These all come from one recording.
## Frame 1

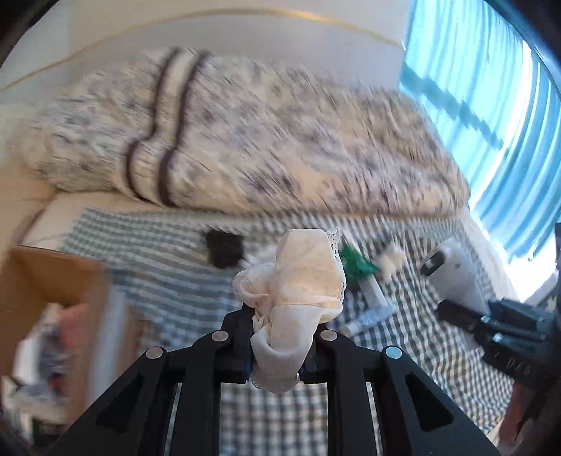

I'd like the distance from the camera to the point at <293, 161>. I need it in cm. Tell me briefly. 42.9 centimeters, roughly.
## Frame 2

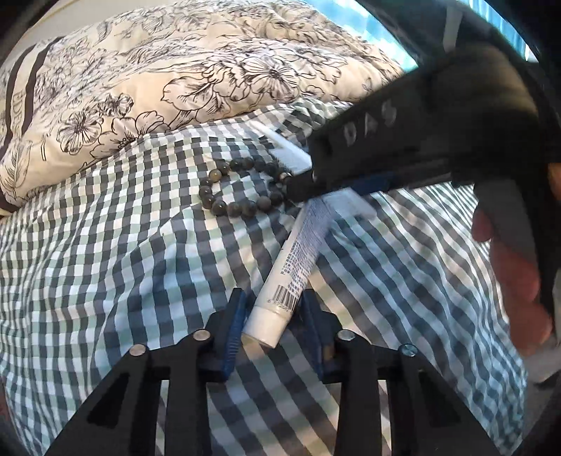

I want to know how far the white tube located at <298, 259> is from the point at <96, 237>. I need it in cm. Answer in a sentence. I'd say 16.8 centimeters.
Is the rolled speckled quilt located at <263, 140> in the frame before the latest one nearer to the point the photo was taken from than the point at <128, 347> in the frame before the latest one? No
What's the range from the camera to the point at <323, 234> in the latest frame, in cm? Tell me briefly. Depth: 14.7 centimeters.
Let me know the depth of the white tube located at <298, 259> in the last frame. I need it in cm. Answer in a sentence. It's 12.4 centimeters away.
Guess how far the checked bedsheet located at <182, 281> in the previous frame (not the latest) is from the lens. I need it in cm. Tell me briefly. 31.7 centimeters, roughly.
